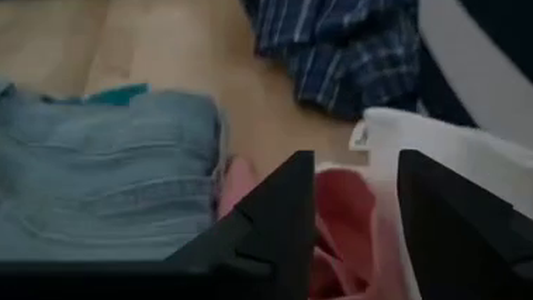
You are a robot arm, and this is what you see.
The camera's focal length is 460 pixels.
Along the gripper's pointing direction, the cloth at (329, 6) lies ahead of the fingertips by 372mm.
